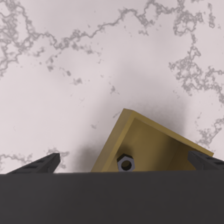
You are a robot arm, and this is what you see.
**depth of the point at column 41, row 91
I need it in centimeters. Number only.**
15.6

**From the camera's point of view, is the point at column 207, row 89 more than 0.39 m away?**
No.

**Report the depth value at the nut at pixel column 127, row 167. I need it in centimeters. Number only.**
16.3

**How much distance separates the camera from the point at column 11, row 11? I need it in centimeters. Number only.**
14.8

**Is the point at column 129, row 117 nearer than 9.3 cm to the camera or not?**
No.

